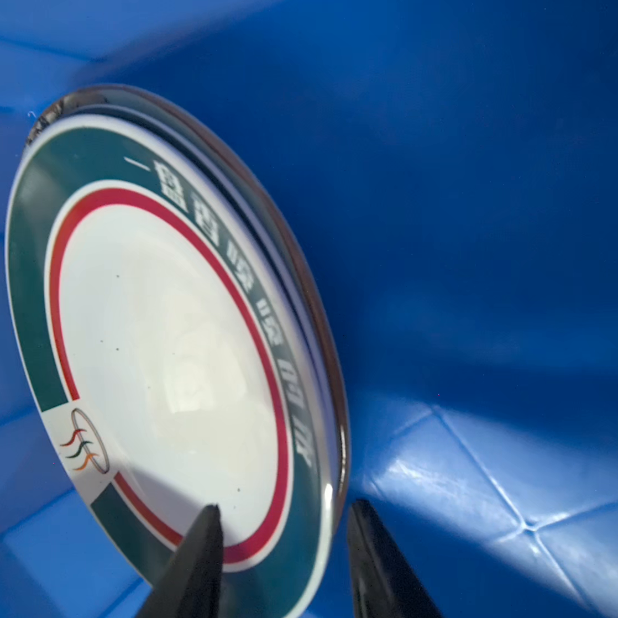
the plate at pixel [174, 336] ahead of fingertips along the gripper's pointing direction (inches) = 2
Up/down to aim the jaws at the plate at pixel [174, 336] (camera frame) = up
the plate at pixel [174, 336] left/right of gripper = left
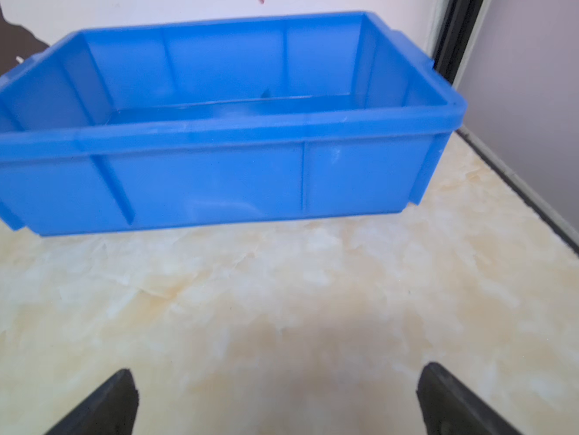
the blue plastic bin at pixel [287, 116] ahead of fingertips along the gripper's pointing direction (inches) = 5
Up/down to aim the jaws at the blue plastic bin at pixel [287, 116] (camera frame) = up
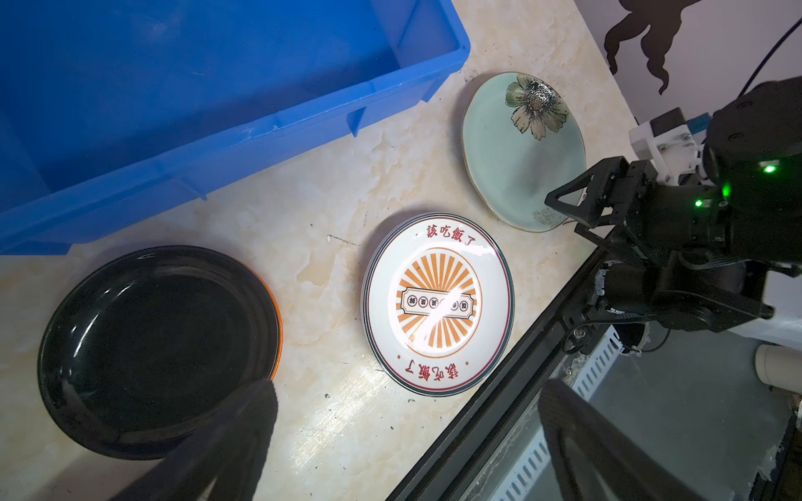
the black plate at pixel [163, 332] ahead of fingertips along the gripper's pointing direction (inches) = 5
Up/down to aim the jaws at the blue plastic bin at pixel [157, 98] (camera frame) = up
